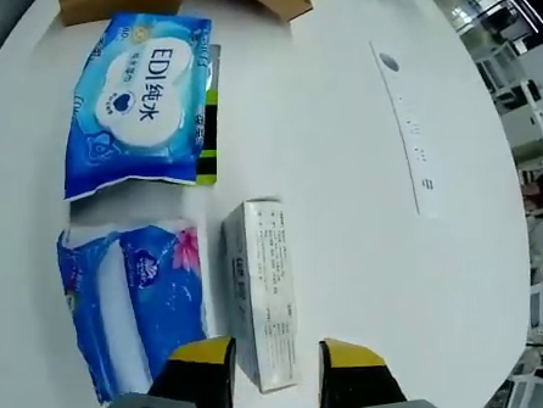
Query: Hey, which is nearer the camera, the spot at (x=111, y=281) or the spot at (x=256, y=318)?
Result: spot at (x=111, y=281)
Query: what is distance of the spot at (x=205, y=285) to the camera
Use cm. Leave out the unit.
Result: 18.7
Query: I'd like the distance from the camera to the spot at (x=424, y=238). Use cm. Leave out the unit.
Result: 28.1
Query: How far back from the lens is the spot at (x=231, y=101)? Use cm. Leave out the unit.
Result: 23.1
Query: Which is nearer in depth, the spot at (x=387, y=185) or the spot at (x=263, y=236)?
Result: spot at (x=263, y=236)
